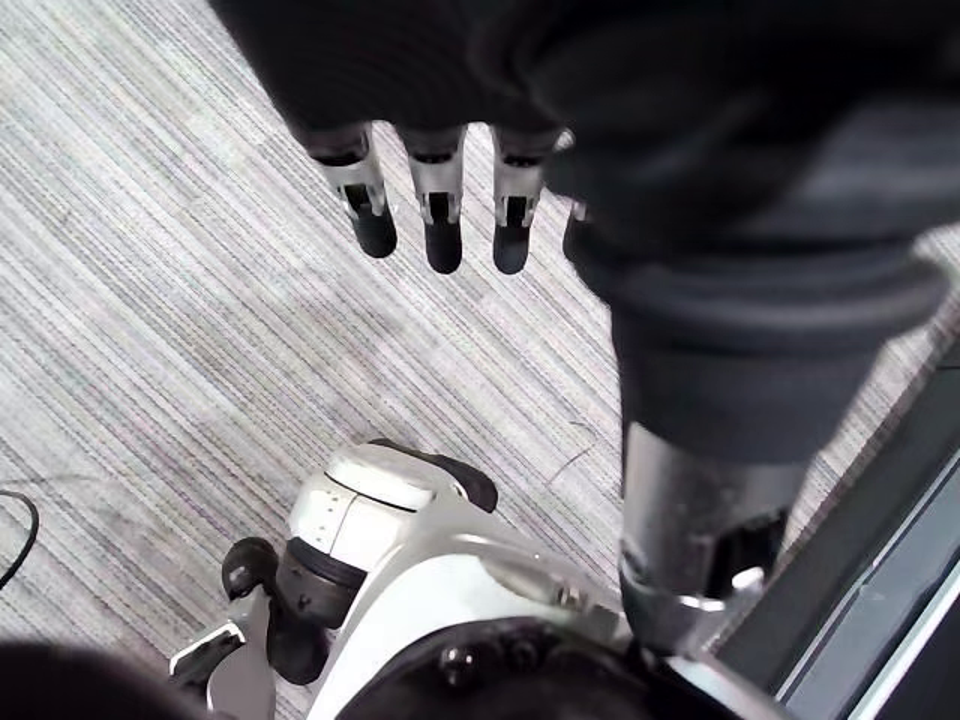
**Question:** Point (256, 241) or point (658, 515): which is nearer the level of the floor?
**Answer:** It's point (256, 241).

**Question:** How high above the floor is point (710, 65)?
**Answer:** It's 564 millimeters up.

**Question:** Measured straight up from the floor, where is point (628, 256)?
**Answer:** Its height is 546 millimeters.

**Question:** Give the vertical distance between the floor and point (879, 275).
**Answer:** It's 559 millimeters up.

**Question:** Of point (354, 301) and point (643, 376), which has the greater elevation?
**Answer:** It's point (643, 376).

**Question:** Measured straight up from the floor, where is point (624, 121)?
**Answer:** It's 555 millimeters up.

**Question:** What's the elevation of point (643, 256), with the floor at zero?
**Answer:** It's 548 millimeters up.

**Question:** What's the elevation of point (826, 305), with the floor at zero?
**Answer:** Its height is 556 millimeters.

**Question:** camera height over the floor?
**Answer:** It's 604 millimeters up.

